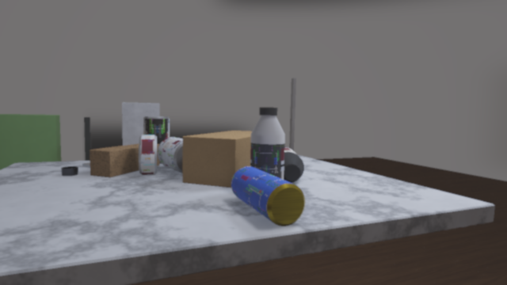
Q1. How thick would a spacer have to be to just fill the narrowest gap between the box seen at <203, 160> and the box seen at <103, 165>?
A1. 15.6 centimeters

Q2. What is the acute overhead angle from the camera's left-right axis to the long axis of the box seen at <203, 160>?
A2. 71 degrees

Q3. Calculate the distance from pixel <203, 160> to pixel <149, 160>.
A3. 13.0 centimeters

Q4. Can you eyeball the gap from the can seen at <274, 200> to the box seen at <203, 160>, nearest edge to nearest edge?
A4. 7.3 centimeters

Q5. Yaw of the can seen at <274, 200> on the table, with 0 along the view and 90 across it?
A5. 24 degrees

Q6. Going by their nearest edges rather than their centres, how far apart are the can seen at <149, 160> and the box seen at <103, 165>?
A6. 0.9 centimeters

